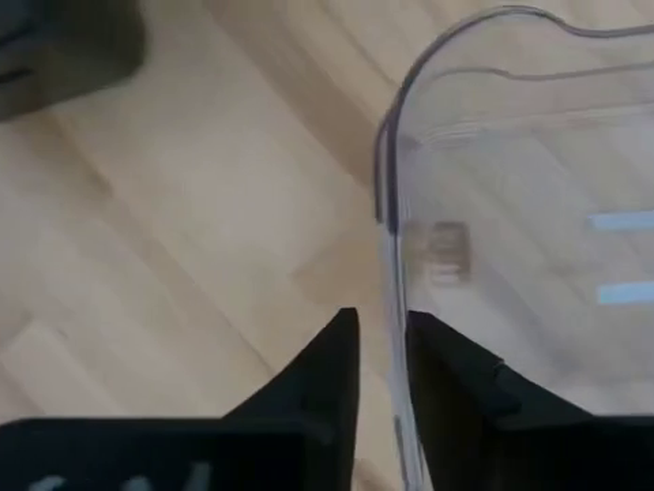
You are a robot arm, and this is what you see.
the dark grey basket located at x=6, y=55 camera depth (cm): 17.4
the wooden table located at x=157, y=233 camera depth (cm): 26.8
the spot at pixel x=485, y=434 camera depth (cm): 5.8
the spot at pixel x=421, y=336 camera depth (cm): 8.7
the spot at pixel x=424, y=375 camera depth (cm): 8.6
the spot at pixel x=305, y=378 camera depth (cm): 6.9
